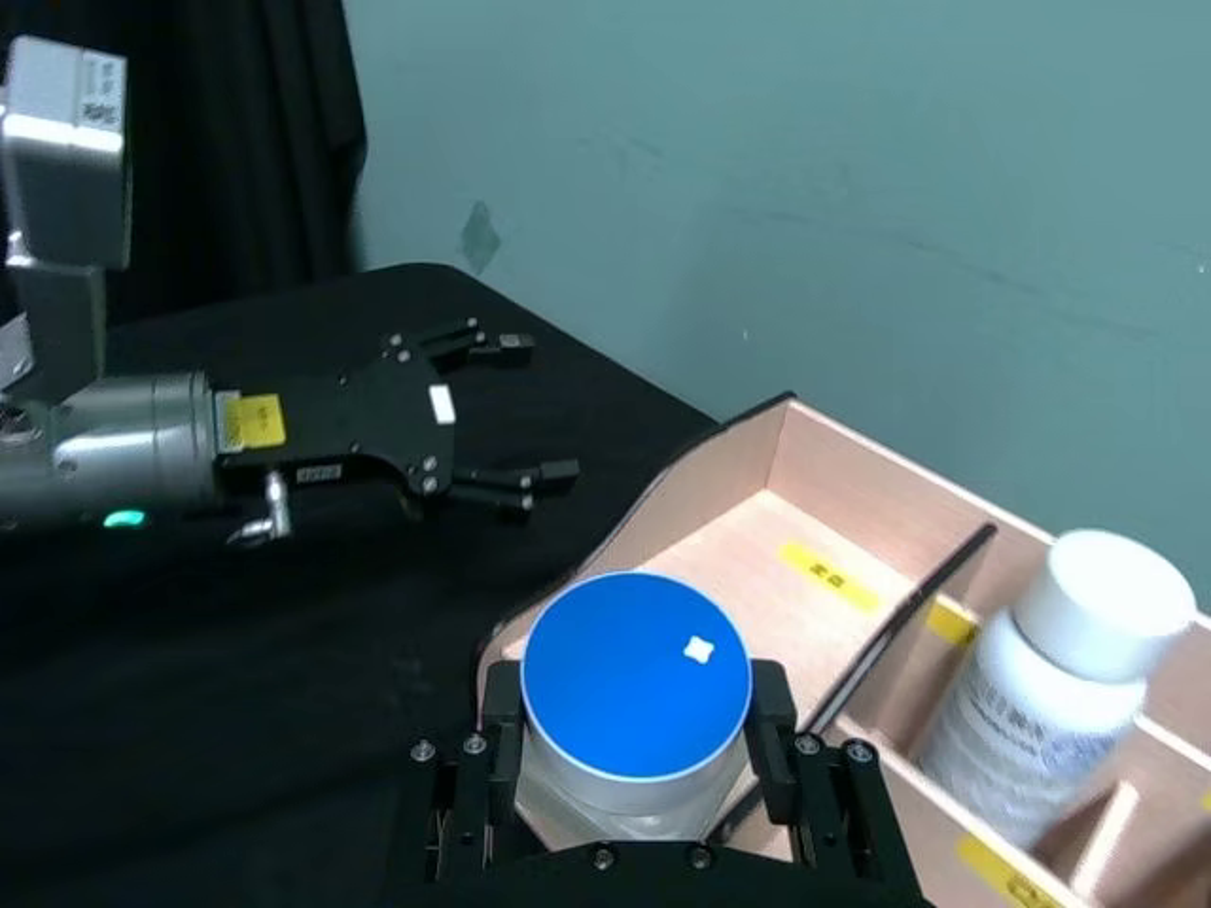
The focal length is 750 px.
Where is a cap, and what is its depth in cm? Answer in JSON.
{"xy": [1104, 610], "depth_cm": 18.7}
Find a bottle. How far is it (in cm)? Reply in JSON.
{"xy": [1049, 691], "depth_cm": 20.0}
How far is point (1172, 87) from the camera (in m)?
0.33
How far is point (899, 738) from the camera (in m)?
0.31
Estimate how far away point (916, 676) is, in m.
0.29
